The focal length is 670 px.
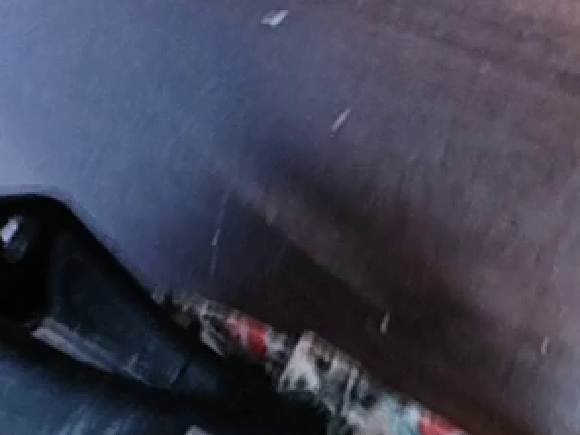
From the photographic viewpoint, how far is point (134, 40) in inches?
6.42

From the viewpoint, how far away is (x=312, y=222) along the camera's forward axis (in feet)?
0.371

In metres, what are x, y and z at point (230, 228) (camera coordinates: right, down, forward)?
(-0.012, 0.002, 0.131)

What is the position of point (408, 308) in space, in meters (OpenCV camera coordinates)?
(0.018, 0.014, 0.098)

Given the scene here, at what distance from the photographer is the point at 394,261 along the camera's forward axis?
10.0cm

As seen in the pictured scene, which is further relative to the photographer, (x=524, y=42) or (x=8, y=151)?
(x=8, y=151)

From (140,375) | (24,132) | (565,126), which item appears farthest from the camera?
(24,132)

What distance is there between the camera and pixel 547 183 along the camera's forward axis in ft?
0.265

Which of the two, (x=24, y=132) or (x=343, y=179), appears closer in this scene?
(x=343, y=179)

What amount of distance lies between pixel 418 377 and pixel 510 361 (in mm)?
16

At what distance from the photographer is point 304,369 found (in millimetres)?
104

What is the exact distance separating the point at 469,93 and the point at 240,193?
2.10 inches

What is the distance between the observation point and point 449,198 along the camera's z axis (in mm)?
93

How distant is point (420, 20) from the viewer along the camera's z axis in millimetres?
96

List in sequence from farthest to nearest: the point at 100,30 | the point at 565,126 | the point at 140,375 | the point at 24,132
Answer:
the point at 24,132 > the point at 100,30 > the point at 140,375 > the point at 565,126

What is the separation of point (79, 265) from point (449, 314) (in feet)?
0.212

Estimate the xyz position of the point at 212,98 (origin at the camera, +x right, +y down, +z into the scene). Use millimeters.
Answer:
(-16, -24, 136)

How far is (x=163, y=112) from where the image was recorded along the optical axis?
0.496ft

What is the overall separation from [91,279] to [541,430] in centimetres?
7.7

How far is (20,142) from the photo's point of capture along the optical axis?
227mm

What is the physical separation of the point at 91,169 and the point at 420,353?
0.383 feet

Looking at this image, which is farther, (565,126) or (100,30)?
(100,30)

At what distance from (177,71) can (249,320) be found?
0.194ft
